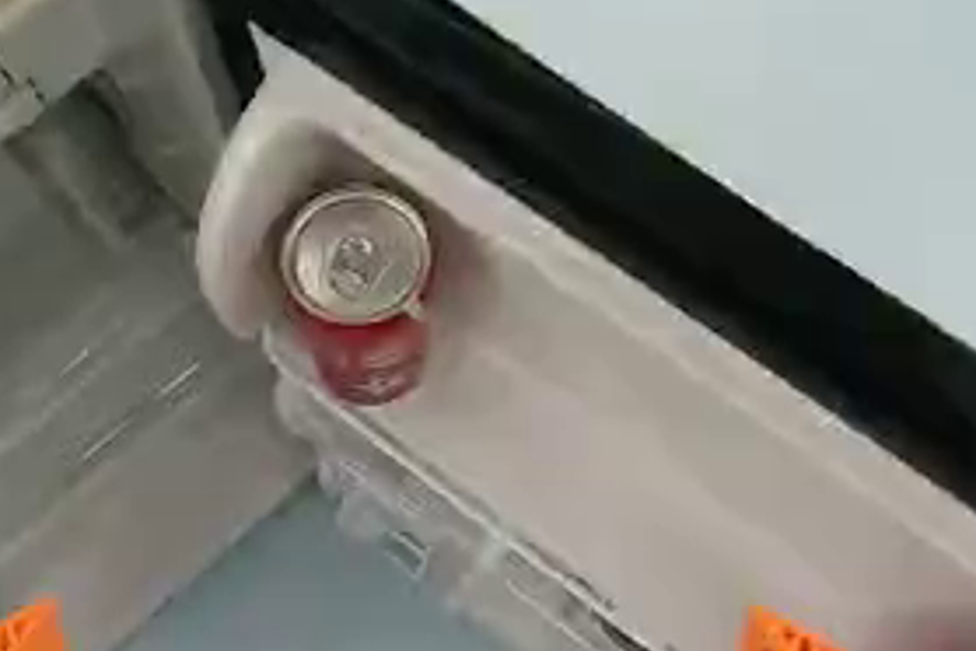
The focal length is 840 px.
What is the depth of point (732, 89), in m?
1.159
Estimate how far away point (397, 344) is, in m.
0.322
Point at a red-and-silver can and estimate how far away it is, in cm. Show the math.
Location: (358, 243)
Edge pixels: (292, 295), (425, 295)
Size in pixels = 425 - 292 = 133 px
Actual size ~ 4.8 cm
Depth = focal length * actual size / size in pixels = 840 * 4.8 / 133 = 30.3 cm
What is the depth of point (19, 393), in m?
0.695
